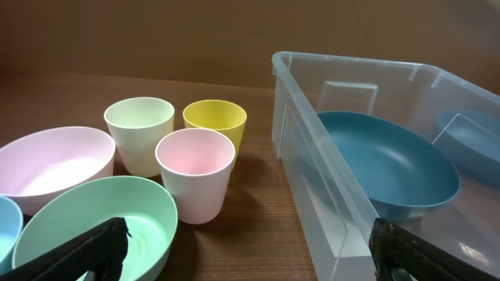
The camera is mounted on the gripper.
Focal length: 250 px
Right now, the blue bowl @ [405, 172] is 322 millimetres from the gripper tips.
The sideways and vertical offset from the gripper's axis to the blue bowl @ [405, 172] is 208 millimetres right and 116 millimetres down.
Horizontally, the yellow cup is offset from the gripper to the left.
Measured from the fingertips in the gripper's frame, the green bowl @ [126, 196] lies 128 millimetres left, 94 millimetres down and 138 millimetres forward.
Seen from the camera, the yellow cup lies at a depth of 340 millimetres.
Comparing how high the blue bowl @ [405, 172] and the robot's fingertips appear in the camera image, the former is higher.
